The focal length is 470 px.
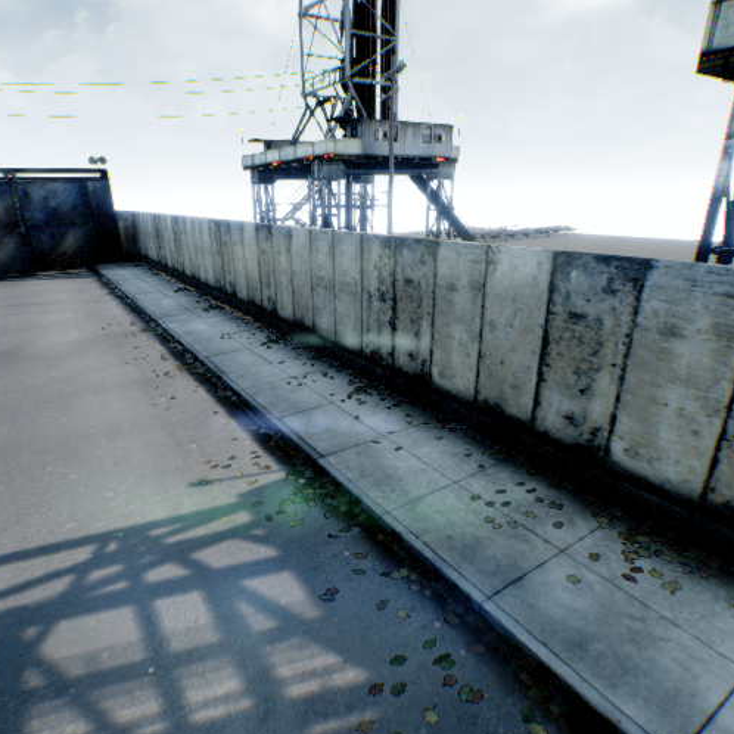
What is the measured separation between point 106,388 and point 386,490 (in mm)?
8232

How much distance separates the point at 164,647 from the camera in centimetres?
485

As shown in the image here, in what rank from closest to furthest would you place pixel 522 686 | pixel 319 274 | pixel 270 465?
pixel 522 686
pixel 270 465
pixel 319 274

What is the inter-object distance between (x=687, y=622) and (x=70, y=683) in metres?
6.37

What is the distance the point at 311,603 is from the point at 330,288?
8423mm

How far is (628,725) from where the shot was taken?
13.5ft

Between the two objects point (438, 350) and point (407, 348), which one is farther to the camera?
point (407, 348)

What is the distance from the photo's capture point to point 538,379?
771 cm

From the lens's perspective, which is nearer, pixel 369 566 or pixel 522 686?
pixel 522 686

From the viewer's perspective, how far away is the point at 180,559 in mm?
6072

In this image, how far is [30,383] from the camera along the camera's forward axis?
1181 centimetres

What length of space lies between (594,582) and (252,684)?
397cm

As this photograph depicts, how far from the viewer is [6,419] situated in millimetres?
9872

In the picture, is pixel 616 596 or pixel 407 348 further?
pixel 407 348

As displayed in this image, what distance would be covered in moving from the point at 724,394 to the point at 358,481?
4849 millimetres

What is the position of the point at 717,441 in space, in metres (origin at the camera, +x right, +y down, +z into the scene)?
(4.13, 0.89, 5.86)

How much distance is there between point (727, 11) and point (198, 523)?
1136 cm

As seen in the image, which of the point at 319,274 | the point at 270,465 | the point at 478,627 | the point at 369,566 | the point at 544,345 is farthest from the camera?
the point at 319,274

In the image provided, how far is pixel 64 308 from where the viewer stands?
20.0 meters

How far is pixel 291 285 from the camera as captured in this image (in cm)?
1420

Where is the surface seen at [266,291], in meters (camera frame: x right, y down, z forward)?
(-3.46, -2.57, 15.82)

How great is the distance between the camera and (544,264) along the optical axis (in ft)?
23.7

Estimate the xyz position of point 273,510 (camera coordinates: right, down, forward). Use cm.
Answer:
(-144, 219, 707)
